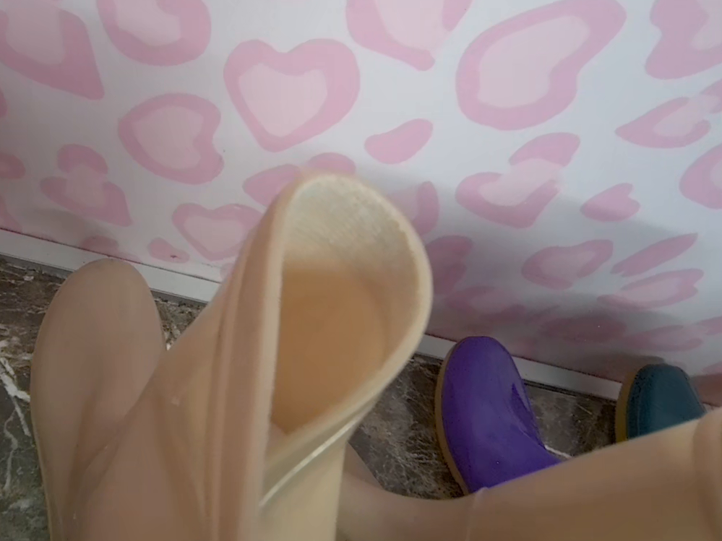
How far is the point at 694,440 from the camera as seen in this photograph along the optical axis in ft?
0.608

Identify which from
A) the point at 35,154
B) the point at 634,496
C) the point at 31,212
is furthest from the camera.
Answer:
the point at 31,212

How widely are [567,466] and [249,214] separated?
239 mm

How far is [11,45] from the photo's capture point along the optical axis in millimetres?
226

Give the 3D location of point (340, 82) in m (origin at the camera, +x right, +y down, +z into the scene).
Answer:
(-0.014, -0.094, 0.275)

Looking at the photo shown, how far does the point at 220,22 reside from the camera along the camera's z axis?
0.237 metres

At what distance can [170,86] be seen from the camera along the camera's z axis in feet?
0.853

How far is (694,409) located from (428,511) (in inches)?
14.95

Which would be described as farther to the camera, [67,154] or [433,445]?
[433,445]

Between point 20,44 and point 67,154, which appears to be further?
point 67,154

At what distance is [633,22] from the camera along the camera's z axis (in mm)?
273

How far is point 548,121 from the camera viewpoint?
317mm

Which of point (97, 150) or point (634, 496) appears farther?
point (97, 150)

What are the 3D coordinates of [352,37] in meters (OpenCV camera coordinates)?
(-0.007, -0.107, 0.255)

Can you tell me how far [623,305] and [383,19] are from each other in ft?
1.144

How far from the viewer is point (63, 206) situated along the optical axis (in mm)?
328

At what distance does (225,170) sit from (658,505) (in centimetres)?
26.1

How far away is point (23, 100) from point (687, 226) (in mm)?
441

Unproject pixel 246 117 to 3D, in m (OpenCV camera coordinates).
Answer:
(-0.069, -0.085, 0.285)

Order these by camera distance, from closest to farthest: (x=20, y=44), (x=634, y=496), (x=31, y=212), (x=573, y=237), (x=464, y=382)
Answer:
1. (x=634, y=496)
2. (x=20, y=44)
3. (x=31, y=212)
4. (x=573, y=237)
5. (x=464, y=382)

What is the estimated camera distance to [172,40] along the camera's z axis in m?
0.239

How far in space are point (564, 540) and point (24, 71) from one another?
32.9cm

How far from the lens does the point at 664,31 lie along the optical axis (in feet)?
0.919
